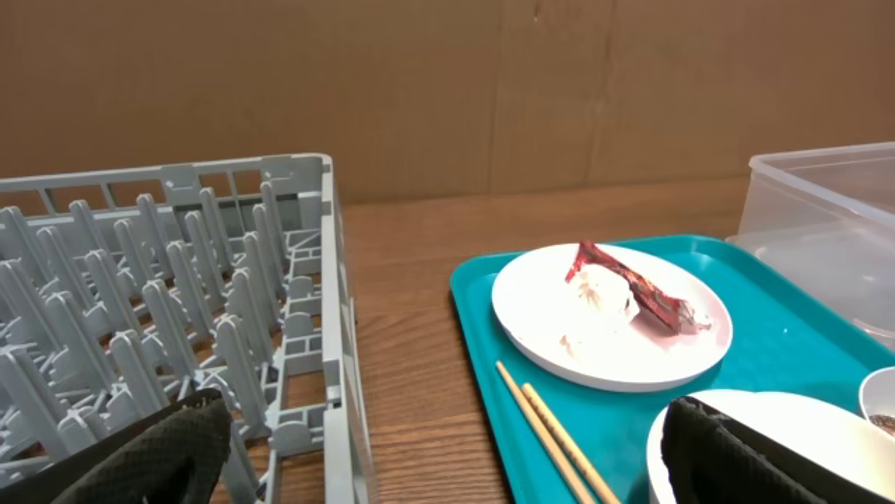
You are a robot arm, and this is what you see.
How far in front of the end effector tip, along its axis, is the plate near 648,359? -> 19.8 cm from the fingertips.
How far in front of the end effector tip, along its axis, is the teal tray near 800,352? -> 21.1 cm from the fingertips.
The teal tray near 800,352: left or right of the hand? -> The answer is right.
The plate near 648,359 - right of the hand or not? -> Yes.
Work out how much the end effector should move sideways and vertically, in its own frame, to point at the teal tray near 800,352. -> It's 27.5 cm to the right and 15.1 cm down in the gripper's frame.
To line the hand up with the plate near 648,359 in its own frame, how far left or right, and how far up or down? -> In the gripper's frame, pointing the fingers straight at the plate near 648,359 calls for a shift of 14.9 cm to the right and 14.7 cm down.
